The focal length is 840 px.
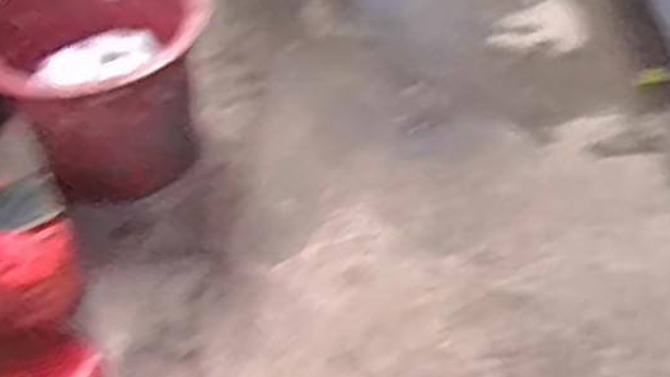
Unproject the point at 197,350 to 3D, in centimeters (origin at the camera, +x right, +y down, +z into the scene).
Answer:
(-16.2, 19.3, 100.9)

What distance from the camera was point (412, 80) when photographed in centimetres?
143.3

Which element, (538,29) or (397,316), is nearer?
(397,316)

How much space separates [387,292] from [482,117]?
433mm

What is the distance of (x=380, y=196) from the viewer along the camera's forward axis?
1.255 m

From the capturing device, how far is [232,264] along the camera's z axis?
1.097m

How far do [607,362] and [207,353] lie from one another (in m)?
0.487

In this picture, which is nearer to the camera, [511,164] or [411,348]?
[411,348]

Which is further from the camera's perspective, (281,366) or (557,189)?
(557,189)

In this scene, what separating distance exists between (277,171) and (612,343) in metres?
0.528

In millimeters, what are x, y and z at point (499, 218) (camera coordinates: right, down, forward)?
(235, 44, 1201)

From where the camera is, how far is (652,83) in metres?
1.444

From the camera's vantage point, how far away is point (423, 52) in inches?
58.79

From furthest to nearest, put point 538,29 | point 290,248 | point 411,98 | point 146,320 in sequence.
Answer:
point 538,29
point 411,98
point 290,248
point 146,320

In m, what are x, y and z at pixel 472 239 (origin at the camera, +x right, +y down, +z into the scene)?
(0.192, 0.071, 1.174)

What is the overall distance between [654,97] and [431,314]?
611 millimetres

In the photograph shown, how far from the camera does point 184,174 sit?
1.155 m

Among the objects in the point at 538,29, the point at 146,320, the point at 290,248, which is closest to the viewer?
the point at 146,320

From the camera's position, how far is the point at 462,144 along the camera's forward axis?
1352 millimetres

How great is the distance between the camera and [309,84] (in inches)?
55.33

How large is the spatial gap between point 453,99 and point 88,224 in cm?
65.4

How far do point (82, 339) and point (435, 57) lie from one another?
2.649 feet

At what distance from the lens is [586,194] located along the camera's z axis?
4.109 ft
